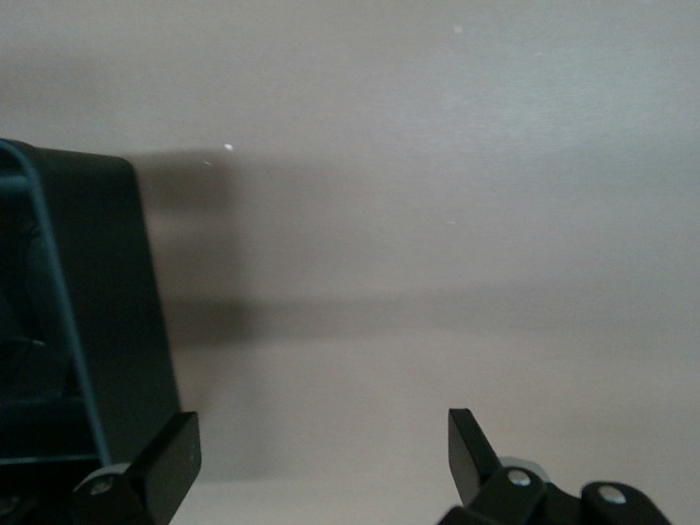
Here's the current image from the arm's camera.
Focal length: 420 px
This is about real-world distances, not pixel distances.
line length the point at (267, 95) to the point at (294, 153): 0.038 m
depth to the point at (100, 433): 0.208 m
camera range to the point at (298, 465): 0.330 m
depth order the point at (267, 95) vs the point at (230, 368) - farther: the point at (230, 368)
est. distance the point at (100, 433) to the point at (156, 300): 0.101 m
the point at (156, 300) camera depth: 0.289 m
